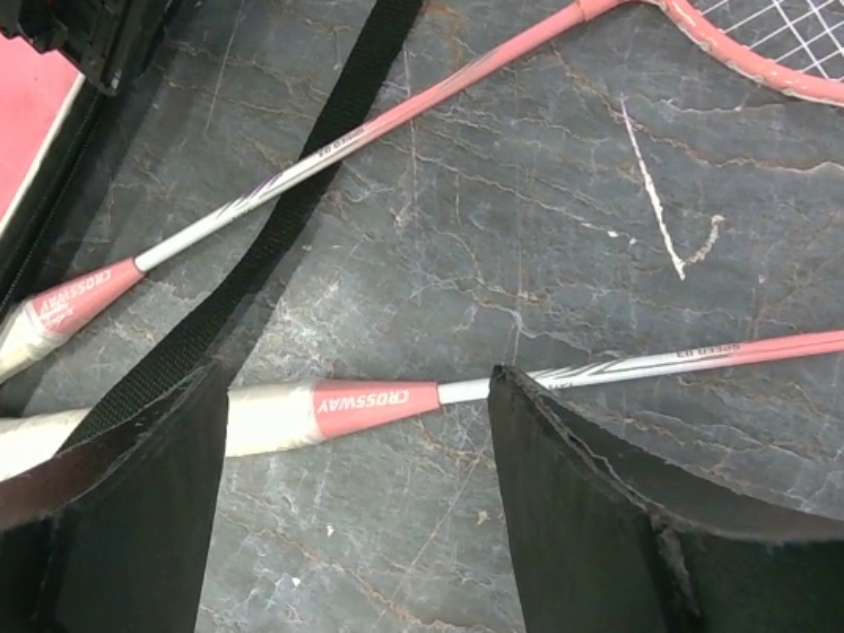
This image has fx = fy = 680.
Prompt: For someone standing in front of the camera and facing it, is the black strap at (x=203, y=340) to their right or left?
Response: Right.

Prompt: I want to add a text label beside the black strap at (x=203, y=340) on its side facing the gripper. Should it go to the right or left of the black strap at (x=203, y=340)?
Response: Right.

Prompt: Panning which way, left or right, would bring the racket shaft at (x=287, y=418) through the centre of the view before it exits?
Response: Left.

